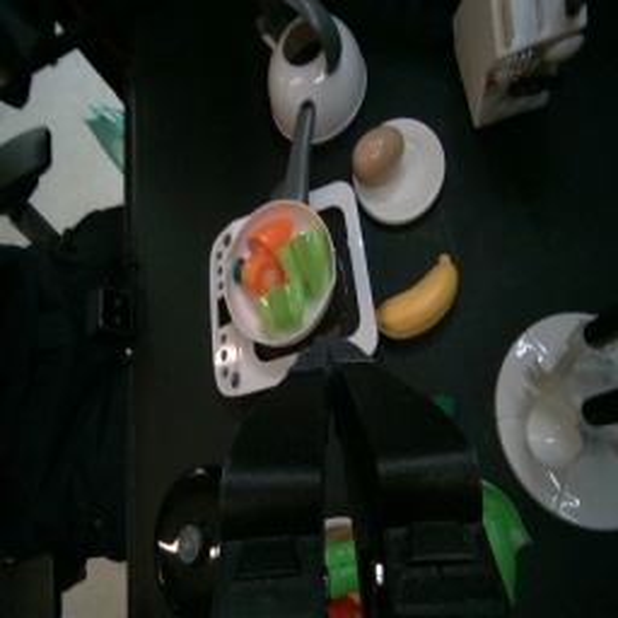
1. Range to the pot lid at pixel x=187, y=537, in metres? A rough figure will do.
Close to 0.38 metres.
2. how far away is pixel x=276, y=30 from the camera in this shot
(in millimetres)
Looks like 494 millimetres.
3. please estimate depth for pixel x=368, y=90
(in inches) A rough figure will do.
It's about 19 inches away.
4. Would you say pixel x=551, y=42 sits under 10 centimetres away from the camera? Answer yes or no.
No.
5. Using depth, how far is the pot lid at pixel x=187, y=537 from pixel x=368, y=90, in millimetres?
Roughly 441 millimetres in a straight line.
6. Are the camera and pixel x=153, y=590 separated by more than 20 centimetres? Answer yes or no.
Yes.
